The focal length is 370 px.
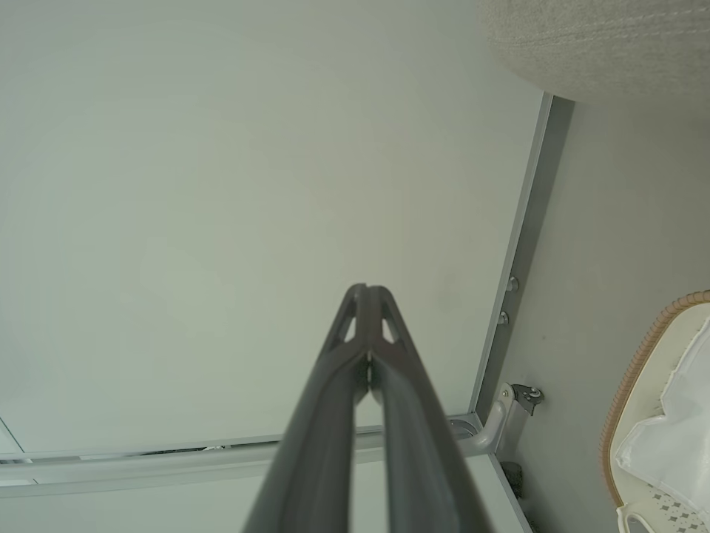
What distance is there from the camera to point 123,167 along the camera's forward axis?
23.68 inches

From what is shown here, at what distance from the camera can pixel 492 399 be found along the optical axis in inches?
38.24

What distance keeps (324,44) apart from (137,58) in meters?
0.282

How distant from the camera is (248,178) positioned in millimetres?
638

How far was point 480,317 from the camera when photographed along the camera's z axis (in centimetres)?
83.7

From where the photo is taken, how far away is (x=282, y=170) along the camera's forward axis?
2.096 ft

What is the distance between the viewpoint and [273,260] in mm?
717

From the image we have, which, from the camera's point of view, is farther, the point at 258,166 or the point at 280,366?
the point at 280,366

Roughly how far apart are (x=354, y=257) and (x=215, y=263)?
10.67 inches

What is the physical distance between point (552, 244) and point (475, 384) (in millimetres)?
420

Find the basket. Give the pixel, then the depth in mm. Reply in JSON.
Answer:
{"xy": [644, 349], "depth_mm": 368}

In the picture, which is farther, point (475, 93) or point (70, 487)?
point (70, 487)

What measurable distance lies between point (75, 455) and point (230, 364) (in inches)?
20.33

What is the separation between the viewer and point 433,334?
851mm

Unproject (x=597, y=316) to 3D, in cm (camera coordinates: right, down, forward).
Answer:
(42.0, 8.7, 62.3)

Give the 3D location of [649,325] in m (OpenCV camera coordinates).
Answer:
(0.432, 0.086, 0.522)

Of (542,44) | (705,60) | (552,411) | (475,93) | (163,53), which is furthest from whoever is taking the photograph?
(552,411)

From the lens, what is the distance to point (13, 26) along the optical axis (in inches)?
19.35
